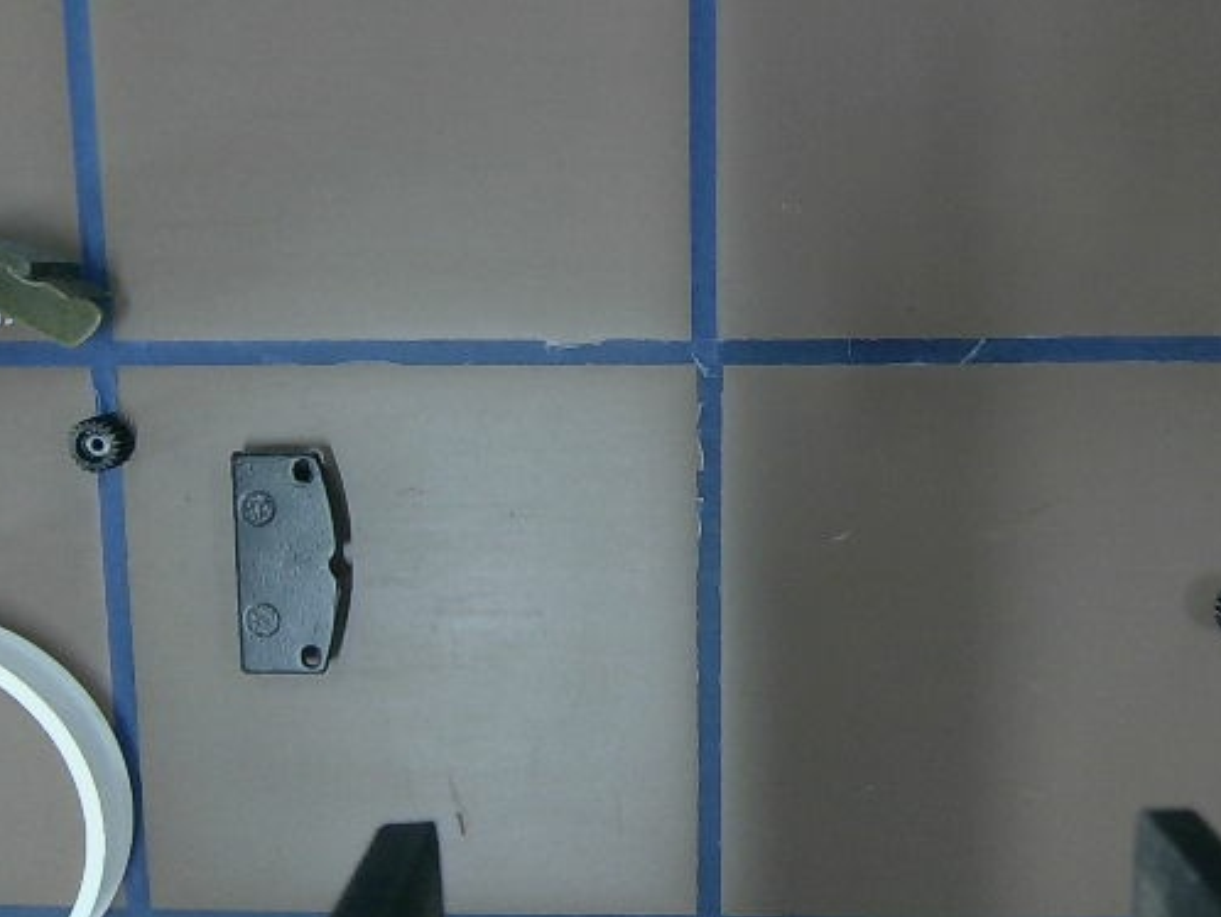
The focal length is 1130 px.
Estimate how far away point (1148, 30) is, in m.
0.422
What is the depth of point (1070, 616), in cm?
45.2
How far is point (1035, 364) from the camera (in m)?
0.440
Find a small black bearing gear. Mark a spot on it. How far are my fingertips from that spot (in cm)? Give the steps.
Where the fingertips would meet: pixel (778, 840), depth ≈ 16.0 cm
Small black bearing gear: pixel (104, 440), depth ≈ 44.2 cm
Forward = object depth − fingertip depth = 44.2 − 16.0 = 28.2 cm
Right of the fingertips ≈ -24.2 cm
Down from the fingertips ≈ -5.3 cm
Straight-line distance = √(forward² + right² + down²) = √(28.2² + (-24.2)² + (-5.3)²) = 37.5 cm
